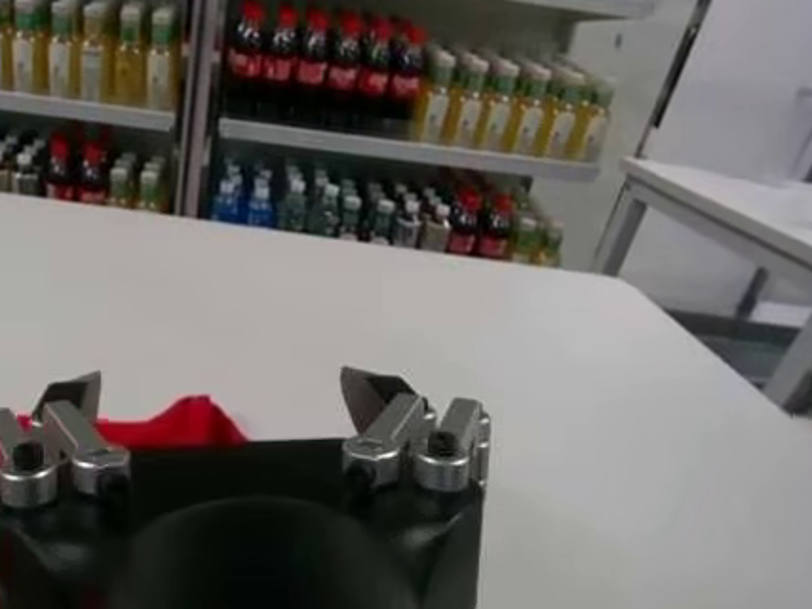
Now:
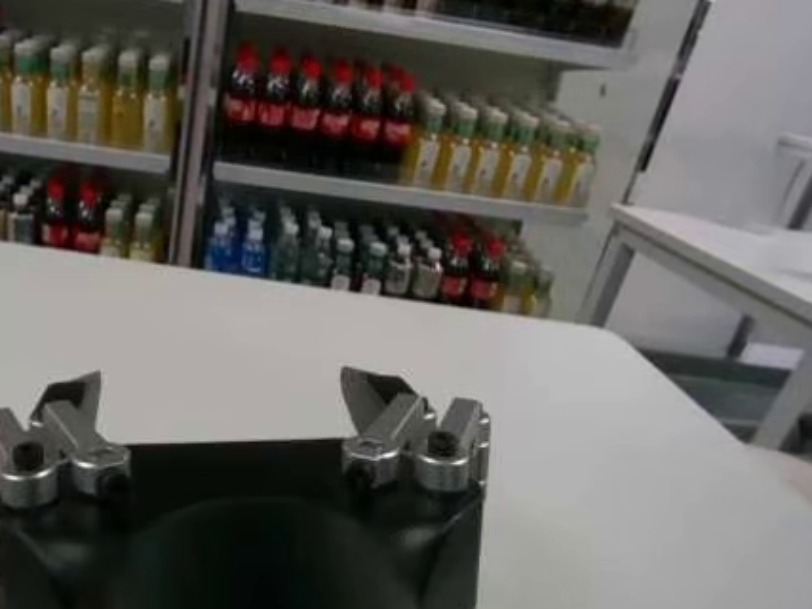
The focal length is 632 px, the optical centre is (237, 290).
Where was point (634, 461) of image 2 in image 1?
[644, 404]
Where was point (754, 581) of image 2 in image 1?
[762, 517]
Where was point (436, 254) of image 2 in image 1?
[444, 211]
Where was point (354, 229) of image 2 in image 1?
[362, 186]
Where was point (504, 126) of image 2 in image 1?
[516, 79]
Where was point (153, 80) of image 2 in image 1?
[156, 35]
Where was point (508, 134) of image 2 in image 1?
[520, 87]
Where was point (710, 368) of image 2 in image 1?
[719, 326]
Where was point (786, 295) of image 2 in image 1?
[802, 246]
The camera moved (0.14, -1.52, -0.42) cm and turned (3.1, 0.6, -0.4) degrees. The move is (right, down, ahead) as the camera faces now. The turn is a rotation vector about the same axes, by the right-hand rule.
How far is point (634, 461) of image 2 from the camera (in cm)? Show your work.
Match in image 1: (644, 404)
Lens distortion: small
Corrected for the turn = (644, 404) rotated by (-3.1, -0.6, 0.4) degrees = (638, 442)
Shift in y = 442 - 461 = -19 px
Pixels from centre = 442 - 290 = 152 px
Depth = (focal length * move down - pixels from centre * move ahead) / shift = (632 * (-1.52) - 152 * (-0.42)) / (-19) = (-960.64 - (-63.84)) / (-19) = -896.8 / (-19) = 47.2 cm
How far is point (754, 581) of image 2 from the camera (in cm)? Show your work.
Match in image 1: (762, 517)
Lens distortion: small
Corrected for the turn = (762, 517) rotated by (-3.1, -0.6, 0.4) degrees = (760, 558)
Shift in y = 558 - 581 = -23 px
Pixels from centre = 558 - 290 = 268 px
Depth = (focal length * move down - pixels from centre * move ahead) / shift = (632 * (-1.52) - 268 * (-0.42)) / (-23) = (-960.64 - (-112.56)) / (-23) = -848.08 / (-23) = 36.9 cm
